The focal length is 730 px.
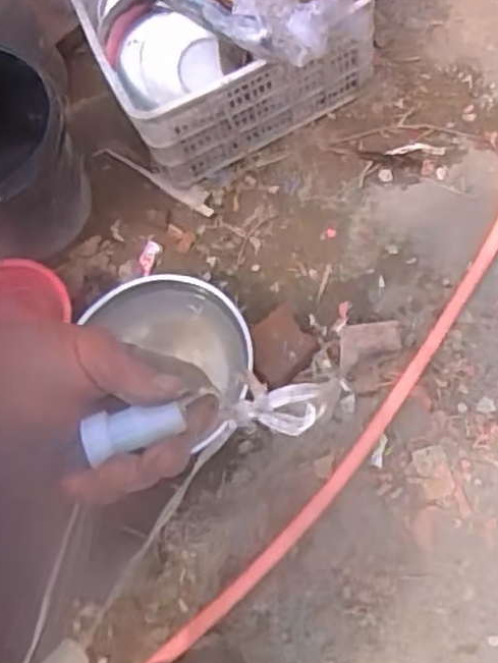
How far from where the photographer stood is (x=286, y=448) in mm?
1333

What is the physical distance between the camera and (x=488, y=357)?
1322 mm

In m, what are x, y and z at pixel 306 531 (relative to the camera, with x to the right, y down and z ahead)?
(0.103, 0.321, 1.297)

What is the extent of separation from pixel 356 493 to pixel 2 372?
0.962 m

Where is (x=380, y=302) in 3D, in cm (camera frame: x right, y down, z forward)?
(25.3, -5.9, 138.1)

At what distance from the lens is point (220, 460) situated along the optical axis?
52.29 inches

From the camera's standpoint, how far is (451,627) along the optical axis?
4.045ft

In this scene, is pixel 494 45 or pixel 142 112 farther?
pixel 494 45

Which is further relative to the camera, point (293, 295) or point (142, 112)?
point (293, 295)

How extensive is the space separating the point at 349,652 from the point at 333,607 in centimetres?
6.7

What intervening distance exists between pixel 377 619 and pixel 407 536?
0.132m

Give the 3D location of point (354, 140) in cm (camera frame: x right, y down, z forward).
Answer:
(22.5, -40.7, 148.2)

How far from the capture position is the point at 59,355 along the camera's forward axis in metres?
0.439

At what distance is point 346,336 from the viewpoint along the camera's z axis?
1321 mm

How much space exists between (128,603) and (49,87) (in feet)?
2.816

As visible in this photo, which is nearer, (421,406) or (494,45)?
(421,406)

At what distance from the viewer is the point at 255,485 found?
4.348 feet

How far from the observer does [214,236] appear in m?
1.480

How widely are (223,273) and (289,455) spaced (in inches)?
14.70

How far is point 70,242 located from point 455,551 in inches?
36.27

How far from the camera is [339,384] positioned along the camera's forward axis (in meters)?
1.343
